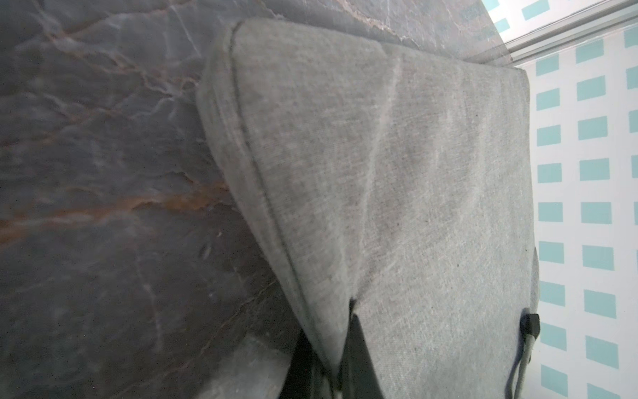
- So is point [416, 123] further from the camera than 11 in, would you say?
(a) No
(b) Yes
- a
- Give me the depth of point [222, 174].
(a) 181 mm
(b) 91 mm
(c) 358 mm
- b
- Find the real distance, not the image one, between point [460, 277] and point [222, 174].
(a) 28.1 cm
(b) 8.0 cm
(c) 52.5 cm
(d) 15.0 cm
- d
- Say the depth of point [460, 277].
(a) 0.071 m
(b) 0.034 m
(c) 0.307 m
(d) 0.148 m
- d
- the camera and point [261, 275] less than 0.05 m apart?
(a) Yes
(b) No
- b
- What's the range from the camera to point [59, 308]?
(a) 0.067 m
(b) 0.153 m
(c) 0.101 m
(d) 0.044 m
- a
